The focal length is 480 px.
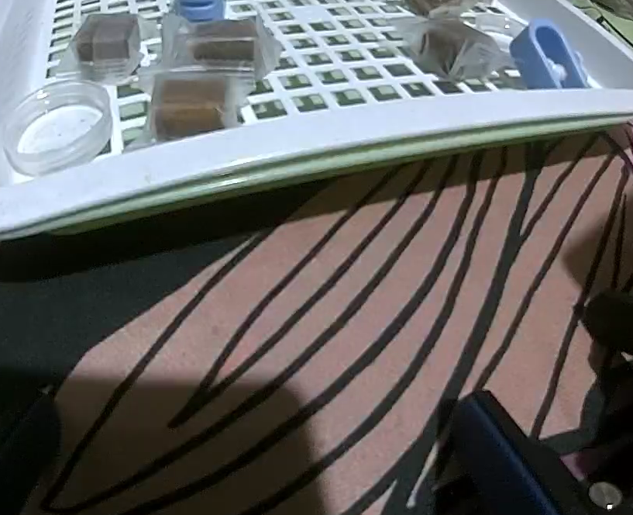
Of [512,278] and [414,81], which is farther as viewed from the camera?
[414,81]

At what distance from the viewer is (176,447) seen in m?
0.105

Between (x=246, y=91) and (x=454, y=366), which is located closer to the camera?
(x=454, y=366)

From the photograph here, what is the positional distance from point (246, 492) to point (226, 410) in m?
0.021

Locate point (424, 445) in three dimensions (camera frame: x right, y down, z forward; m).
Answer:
(0.028, 0.047, 0.112)

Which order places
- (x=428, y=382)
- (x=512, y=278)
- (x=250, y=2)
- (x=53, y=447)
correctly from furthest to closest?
1. (x=250, y=2)
2. (x=512, y=278)
3. (x=428, y=382)
4. (x=53, y=447)

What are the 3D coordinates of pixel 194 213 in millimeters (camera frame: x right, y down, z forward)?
(-39, -14, 149)

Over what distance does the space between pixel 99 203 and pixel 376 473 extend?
93 mm

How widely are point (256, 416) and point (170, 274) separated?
0.162ft

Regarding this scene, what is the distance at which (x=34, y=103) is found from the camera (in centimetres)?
14.8

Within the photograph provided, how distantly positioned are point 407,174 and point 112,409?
0.409 feet

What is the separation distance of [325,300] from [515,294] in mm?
62

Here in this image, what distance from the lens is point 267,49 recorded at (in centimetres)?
16.1

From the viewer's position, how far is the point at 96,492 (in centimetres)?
9.5

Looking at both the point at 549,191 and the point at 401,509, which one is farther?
the point at 549,191

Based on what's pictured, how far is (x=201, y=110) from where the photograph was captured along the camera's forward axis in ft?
0.441

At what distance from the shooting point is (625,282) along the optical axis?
0.151 metres

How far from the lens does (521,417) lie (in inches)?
4.65

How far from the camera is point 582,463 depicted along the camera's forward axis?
11.0 centimetres

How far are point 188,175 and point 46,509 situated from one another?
0.090 metres

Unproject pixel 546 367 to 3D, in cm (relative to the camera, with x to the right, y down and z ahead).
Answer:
(7.0, 3.2, 12.8)

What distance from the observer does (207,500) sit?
9.8 cm

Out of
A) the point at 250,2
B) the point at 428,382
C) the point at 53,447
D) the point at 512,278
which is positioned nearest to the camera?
the point at 53,447
